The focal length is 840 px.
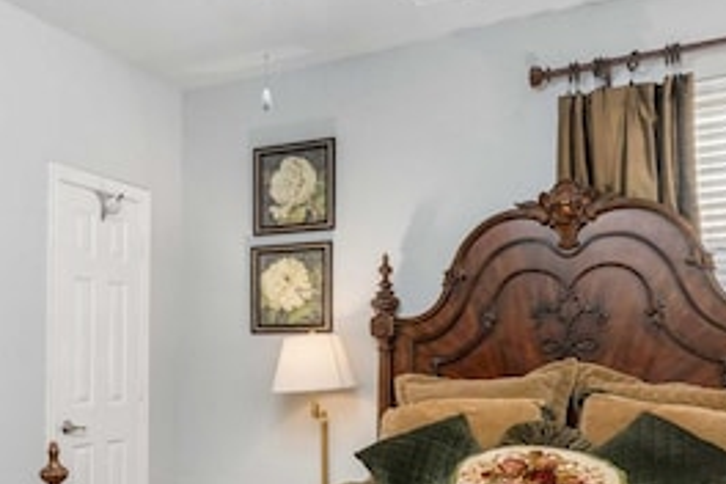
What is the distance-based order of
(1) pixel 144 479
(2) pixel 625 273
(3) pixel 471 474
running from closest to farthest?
(3) pixel 471 474
(2) pixel 625 273
(1) pixel 144 479

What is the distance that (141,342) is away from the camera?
162 inches

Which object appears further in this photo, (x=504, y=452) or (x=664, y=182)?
(x=664, y=182)

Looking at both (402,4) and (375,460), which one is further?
(402,4)

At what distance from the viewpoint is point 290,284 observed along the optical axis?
4159 mm

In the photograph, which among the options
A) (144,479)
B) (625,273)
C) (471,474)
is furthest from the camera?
(144,479)

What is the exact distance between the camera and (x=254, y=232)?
431cm

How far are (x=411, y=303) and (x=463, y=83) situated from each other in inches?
39.3

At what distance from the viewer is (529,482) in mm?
2528

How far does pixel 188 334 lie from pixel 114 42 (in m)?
1.51

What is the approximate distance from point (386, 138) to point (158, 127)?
1.21 m

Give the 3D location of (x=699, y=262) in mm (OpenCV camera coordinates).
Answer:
(1200, 97, 3335)

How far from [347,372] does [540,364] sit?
0.85 metres

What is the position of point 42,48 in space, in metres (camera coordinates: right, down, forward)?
(-1.40, -0.85, 3.61)

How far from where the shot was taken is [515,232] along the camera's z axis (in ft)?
11.8

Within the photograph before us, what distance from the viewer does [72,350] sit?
364cm

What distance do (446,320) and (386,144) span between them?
0.93 meters

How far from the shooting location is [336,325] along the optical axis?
160 inches

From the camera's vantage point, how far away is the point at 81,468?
3640mm

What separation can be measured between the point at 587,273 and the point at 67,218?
221 cm

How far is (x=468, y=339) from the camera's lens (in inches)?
141

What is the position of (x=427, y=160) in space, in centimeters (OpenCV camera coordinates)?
(27, -35, 400)
